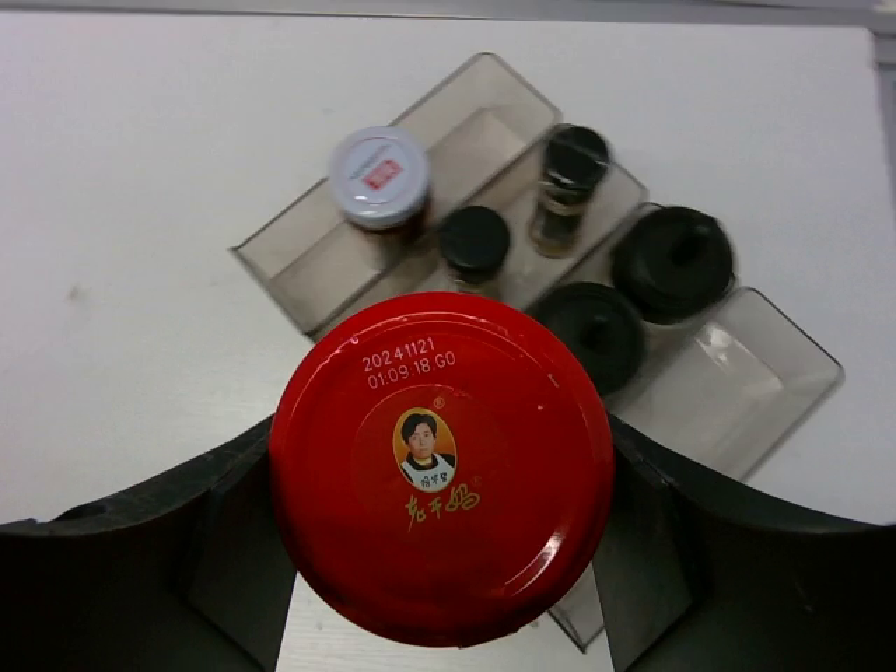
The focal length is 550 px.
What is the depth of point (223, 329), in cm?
40.7
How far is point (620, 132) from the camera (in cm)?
42.8
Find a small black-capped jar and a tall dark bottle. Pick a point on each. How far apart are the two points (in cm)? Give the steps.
Small black-capped jar: at (473, 241), depth ~ 29.9 cm
Tall dark bottle: at (571, 168), depth ~ 30.7 cm
Difference across the image ~ 7.0 cm
Depth difference = 30.7 - 29.9 = 0.8 cm
Distance = sqrt(difference across the image**2 + depth difference**2) = sqrt(7.0**2 + 0.8**2) = 7.0 cm
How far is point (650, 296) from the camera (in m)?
0.289
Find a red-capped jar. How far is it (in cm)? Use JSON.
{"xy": [443, 466], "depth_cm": 10.1}
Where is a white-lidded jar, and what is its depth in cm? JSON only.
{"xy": [380, 178], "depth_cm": 32.1}
